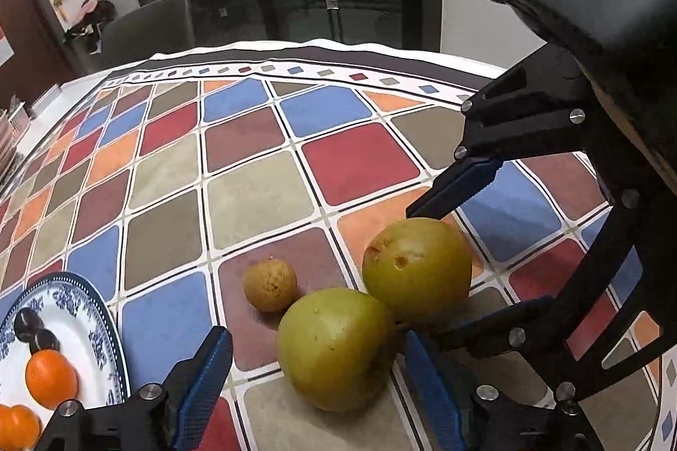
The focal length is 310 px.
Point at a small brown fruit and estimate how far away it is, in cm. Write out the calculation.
Pixel: (270, 286)
Edge pixels: (246, 298), (295, 274)
Span in the image = √((295 - 246)² + (298 - 274)²) = 55 px
Real span ≈ 2.7 cm
Depth = focal length × real span / span in the image = 310 × 2.7 / 55 = 15.2 cm
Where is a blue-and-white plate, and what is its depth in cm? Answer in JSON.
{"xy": [75, 313], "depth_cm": 16.5}
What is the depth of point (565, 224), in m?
0.156
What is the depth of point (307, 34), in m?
1.137
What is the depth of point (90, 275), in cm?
19.2
